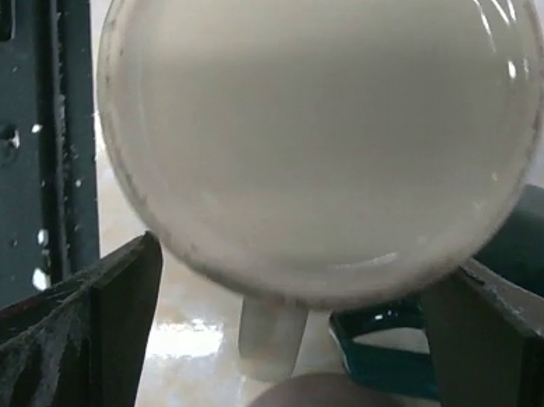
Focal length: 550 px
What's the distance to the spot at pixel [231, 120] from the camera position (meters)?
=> 0.089 m from the camera.
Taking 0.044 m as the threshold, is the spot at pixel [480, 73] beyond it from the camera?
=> yes
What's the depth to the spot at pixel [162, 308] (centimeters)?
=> Looks like 23.6 cm.
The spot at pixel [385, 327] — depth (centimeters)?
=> The camera is 19.2 cm from the spot at pixel [385, 327].
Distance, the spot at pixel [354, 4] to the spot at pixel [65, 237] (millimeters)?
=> Looks like 184 mm.
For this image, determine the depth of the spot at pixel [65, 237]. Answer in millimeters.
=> The spot at pixel [65, 237] sits about 234 mm away.
